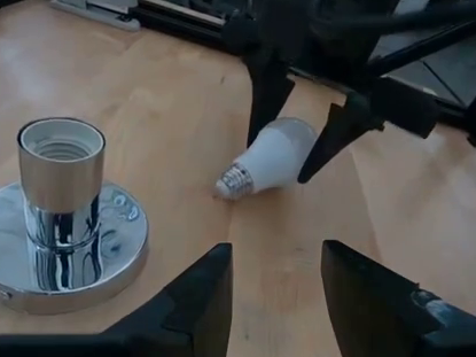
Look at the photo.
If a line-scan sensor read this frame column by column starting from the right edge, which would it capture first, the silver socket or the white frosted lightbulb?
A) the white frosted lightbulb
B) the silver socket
A)
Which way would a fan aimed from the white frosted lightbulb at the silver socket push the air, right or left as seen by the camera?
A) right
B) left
B)
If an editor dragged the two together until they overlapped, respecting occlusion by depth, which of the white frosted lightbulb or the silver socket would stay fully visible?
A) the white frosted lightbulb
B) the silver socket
B)
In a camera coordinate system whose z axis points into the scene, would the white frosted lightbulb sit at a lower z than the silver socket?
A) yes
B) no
B)
